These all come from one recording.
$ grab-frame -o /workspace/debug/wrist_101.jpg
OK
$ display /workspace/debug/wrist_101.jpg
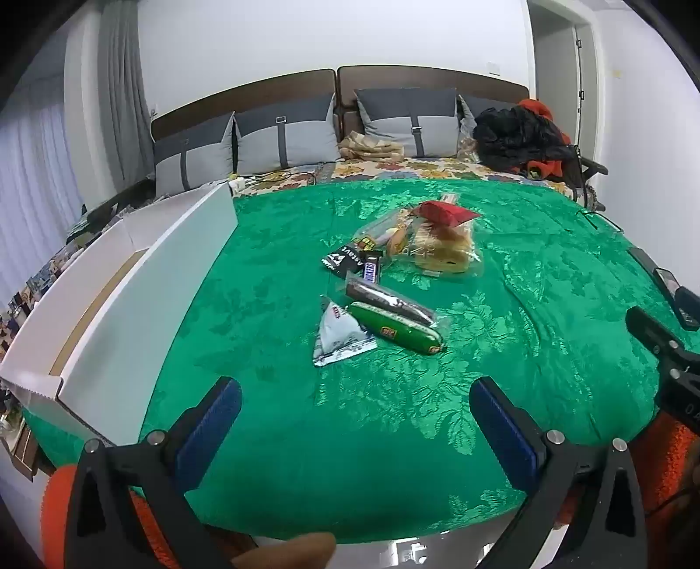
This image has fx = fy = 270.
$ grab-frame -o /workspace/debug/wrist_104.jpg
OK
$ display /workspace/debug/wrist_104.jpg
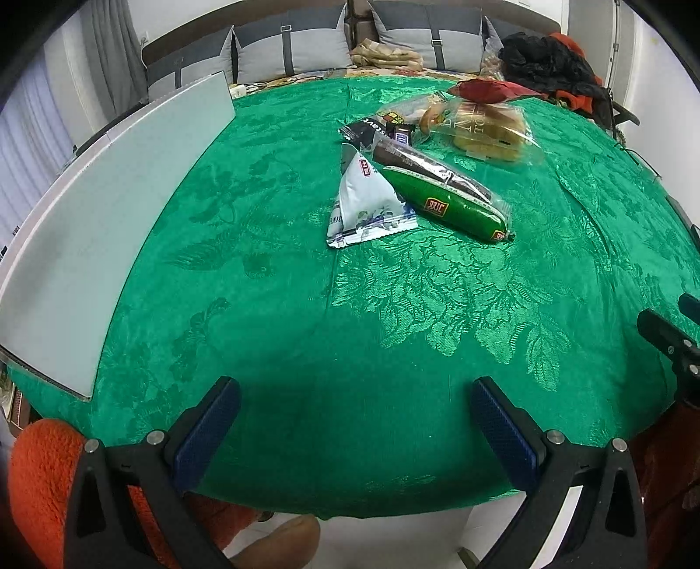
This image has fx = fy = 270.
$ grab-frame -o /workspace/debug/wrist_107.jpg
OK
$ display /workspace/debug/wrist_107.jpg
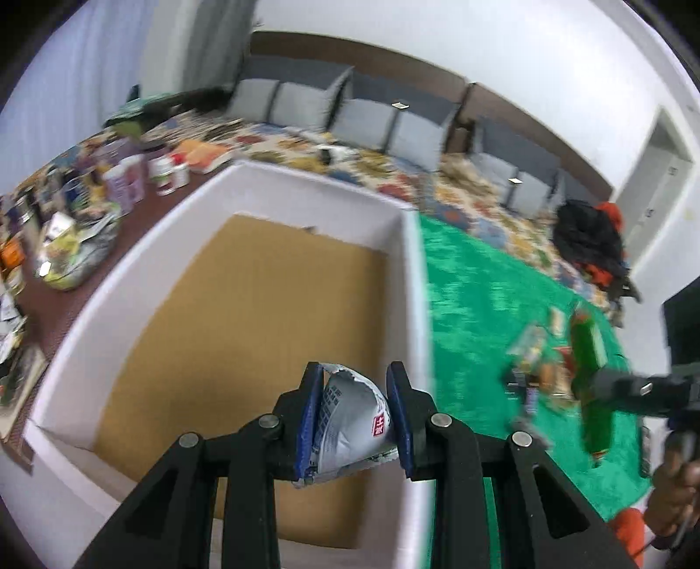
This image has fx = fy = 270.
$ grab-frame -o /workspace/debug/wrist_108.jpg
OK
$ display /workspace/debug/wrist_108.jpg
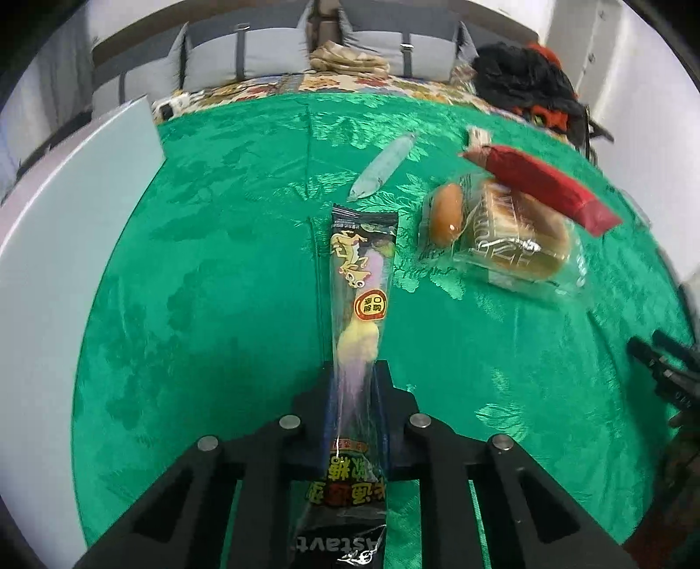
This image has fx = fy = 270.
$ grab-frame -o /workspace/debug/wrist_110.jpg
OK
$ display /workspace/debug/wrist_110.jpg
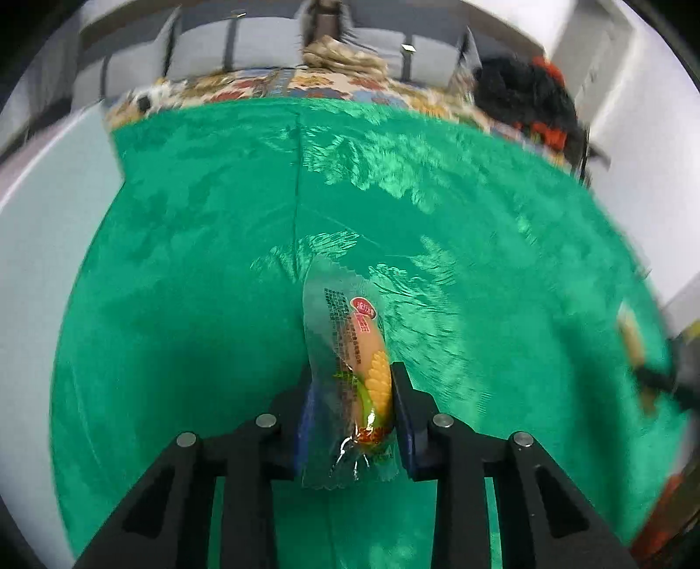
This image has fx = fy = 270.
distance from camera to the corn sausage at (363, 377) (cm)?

10.1

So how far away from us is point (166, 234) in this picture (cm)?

15.7

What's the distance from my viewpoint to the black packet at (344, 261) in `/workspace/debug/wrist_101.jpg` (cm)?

34.9

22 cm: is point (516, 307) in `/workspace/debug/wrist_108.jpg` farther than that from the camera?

No.

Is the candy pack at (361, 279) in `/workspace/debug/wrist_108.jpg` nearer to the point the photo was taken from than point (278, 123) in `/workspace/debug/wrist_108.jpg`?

Yes.

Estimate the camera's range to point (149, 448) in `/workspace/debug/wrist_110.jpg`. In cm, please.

9.0

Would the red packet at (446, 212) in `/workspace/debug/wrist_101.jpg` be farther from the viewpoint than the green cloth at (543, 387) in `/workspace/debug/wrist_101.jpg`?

Yes.

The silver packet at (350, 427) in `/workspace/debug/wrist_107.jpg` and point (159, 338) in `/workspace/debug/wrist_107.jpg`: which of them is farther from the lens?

point (159, 338) in `/workspace/debug/wrist_107.jpg`

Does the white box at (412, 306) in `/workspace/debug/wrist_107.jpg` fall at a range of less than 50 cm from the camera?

Yes.

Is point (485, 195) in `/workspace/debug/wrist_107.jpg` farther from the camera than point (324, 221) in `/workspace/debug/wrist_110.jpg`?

Yes.

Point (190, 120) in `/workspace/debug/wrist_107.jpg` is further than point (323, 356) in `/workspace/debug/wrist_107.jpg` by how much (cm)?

62.5

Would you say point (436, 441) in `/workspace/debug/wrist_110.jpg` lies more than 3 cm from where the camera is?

Yes.

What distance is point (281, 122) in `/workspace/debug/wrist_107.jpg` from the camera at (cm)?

109.5

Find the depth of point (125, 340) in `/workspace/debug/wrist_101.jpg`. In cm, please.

18.5

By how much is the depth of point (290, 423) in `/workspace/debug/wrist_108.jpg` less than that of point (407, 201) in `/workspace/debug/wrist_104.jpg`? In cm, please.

9.6

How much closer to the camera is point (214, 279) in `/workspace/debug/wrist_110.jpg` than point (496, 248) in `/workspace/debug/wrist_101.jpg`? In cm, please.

23.0

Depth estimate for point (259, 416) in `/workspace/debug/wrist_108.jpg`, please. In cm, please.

11.9

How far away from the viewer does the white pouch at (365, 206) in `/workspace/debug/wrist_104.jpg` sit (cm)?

15.3

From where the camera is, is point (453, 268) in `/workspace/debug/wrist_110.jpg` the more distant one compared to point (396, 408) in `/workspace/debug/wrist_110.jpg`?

Yes.

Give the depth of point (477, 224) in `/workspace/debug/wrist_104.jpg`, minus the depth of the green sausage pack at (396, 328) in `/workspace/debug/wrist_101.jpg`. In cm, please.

-8.9

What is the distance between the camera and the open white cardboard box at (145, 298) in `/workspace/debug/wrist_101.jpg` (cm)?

22.3

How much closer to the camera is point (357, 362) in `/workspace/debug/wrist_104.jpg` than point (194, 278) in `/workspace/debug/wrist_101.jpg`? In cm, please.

21.2

